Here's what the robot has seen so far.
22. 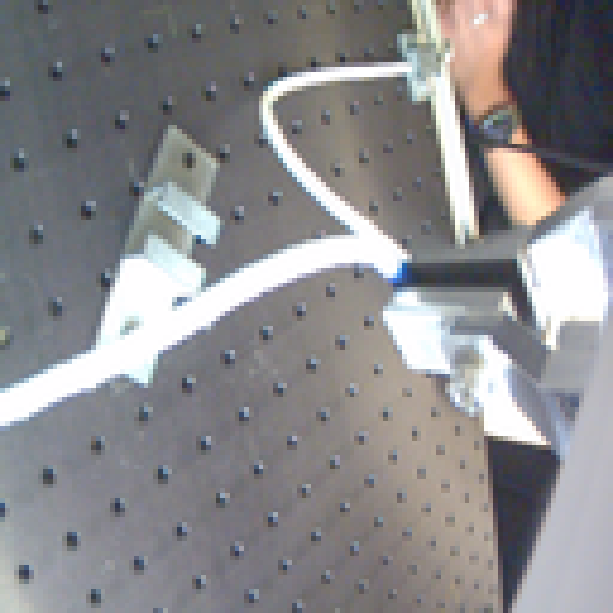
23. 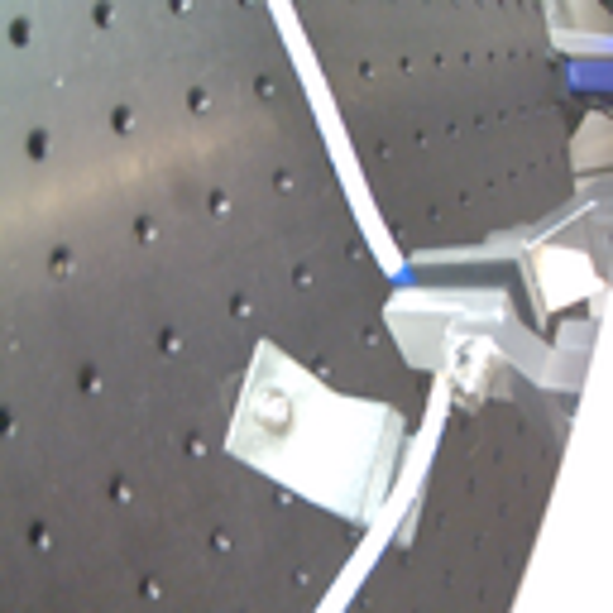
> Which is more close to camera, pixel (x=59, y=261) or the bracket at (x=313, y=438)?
pixel (x=59, y=261)
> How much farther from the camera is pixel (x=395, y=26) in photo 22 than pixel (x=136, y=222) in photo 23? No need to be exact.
197 millimetres
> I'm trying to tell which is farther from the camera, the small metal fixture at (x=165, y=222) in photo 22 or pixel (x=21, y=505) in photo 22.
the small metal fixture at (x=165, y=222) in photo 22
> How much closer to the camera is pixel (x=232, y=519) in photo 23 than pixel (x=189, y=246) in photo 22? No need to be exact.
84 millimetres
